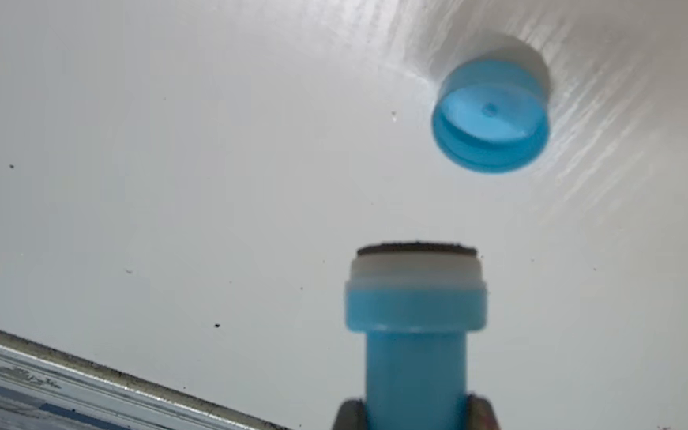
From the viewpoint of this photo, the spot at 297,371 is 24.2 cm away.
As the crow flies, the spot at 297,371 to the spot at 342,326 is 4.7 cm.
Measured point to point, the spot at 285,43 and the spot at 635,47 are 7.3 cm apart.
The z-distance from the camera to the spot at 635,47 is 9.7 cm.
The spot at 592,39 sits 9.8 cm from the camera.
